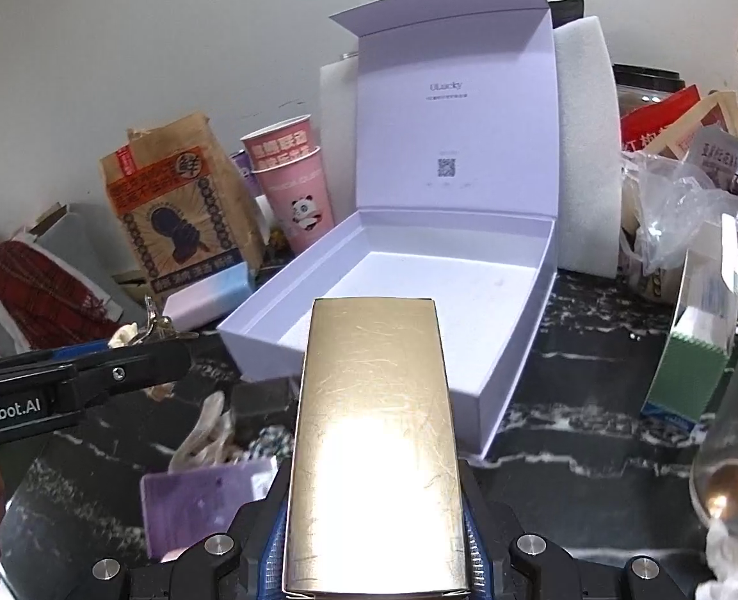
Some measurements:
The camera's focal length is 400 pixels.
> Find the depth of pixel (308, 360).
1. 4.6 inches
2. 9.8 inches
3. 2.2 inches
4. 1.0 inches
1. 4.6 inches
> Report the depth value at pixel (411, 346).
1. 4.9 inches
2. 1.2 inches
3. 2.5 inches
1. 4.9 inches
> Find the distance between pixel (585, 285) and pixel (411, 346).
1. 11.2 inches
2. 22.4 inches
1. 11.2 inches
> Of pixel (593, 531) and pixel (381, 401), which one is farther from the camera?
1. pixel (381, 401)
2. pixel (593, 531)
2. pixel (593, 531)
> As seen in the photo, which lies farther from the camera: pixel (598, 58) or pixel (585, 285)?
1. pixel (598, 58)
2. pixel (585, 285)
2. pixel (585, 285)
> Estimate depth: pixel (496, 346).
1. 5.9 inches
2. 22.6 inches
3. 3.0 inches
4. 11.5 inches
4. 11.5 inches
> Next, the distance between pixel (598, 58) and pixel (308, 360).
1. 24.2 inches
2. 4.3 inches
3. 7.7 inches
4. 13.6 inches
4. 13.6 inches
